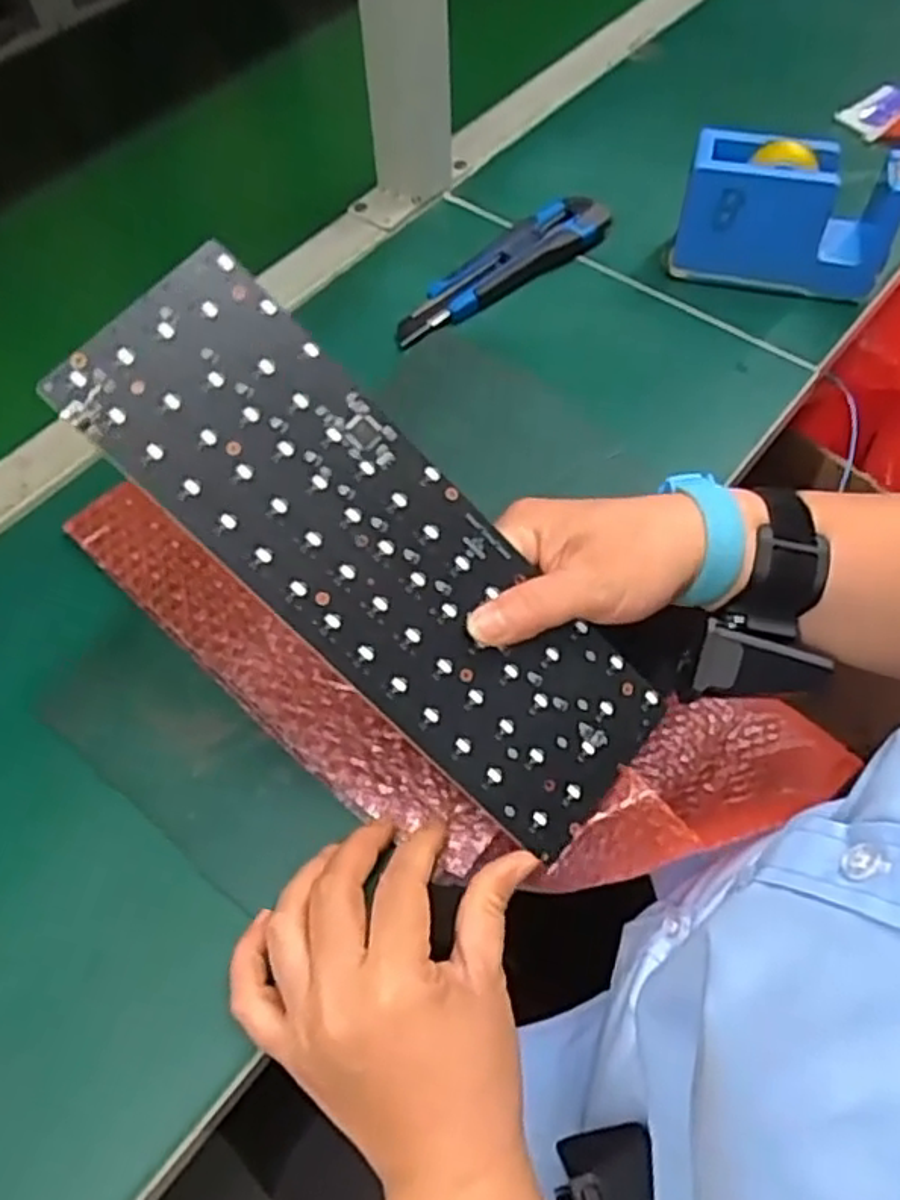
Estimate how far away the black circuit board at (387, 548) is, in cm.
36.8
